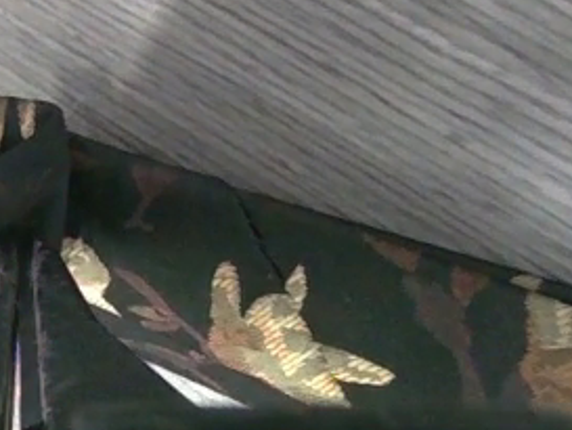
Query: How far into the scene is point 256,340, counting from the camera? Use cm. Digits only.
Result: 14.7
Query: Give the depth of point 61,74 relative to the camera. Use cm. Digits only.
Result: 15.1
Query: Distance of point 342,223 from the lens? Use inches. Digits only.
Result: 5.8
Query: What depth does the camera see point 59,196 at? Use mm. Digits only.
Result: 138
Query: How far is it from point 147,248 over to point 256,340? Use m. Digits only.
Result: 0.022
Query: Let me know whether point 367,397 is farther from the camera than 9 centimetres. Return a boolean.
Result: true
